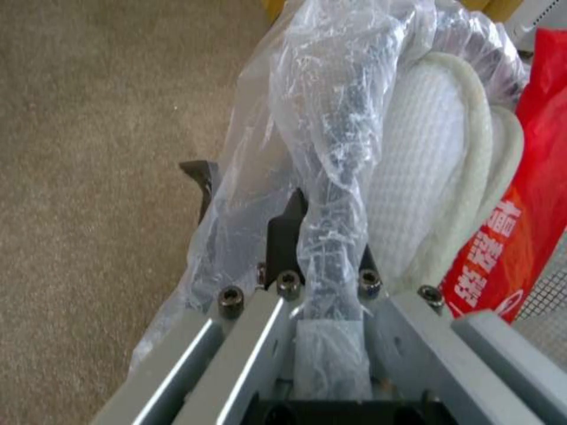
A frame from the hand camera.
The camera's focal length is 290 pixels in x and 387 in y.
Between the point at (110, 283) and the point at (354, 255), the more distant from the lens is the point at (110, 283).
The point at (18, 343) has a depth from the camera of 30 cm.
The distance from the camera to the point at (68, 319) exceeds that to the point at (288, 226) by 21 cm.
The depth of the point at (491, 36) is 15 cm.
